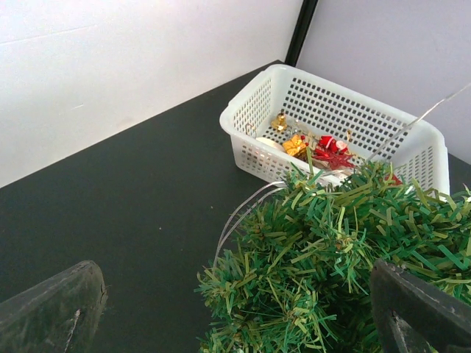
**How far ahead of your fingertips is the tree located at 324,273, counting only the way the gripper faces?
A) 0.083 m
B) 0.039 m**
B

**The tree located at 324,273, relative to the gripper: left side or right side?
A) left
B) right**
B

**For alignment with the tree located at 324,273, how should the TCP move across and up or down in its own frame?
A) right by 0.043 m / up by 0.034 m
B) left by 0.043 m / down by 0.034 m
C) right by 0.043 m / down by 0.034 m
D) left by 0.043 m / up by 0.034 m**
C

